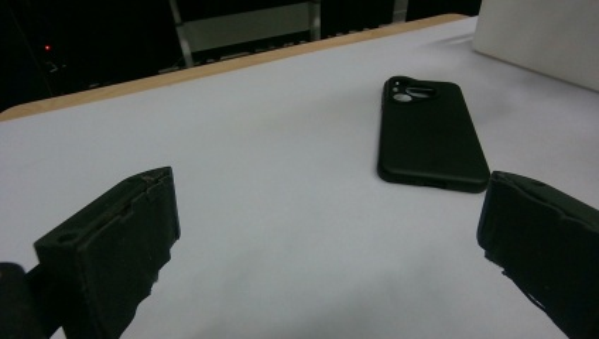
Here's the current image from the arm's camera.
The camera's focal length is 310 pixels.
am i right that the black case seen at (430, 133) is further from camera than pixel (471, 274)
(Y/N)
Y

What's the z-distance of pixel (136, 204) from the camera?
6.8 centimeters

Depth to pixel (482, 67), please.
37.5 centimeters

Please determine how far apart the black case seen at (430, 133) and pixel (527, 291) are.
19.2 centimeters

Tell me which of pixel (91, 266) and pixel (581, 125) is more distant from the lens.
Pixel (581, 125)

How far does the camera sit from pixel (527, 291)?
7.6 centimeters

